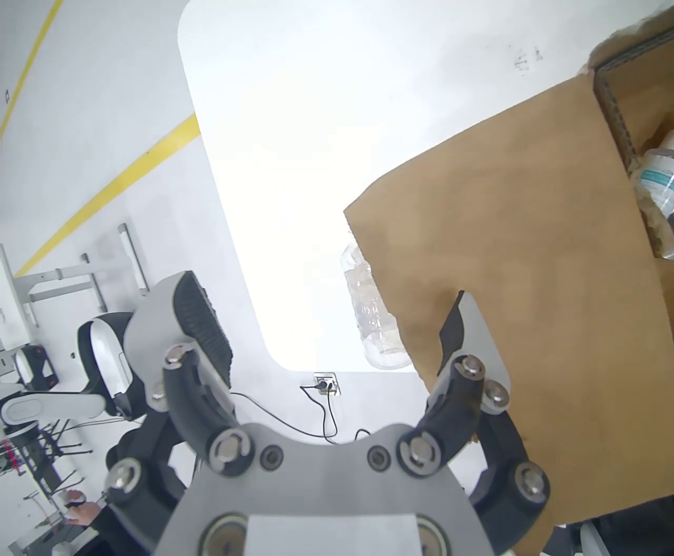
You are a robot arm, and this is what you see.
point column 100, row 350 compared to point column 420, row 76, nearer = point column 420, row 76
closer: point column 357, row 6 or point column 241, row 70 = point column 357, row 6
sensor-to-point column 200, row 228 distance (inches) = 47.7
